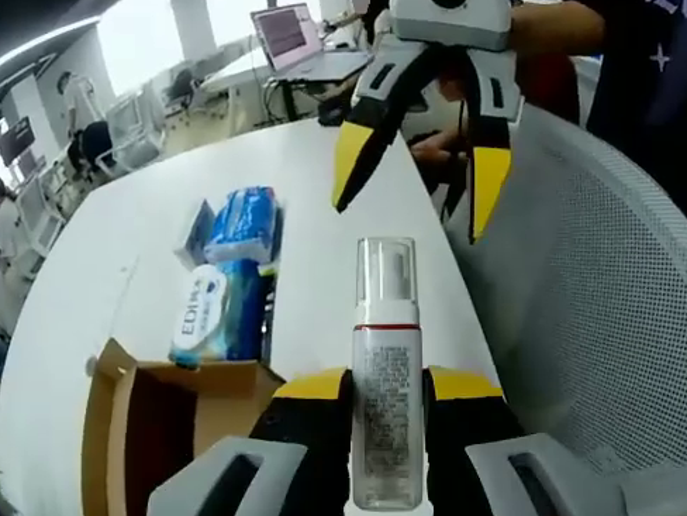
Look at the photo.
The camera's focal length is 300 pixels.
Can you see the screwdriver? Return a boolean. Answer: false
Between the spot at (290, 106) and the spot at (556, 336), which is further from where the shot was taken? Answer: the spot at (290, 106)
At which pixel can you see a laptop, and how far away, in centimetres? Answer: (286, 34), 80 centimeters
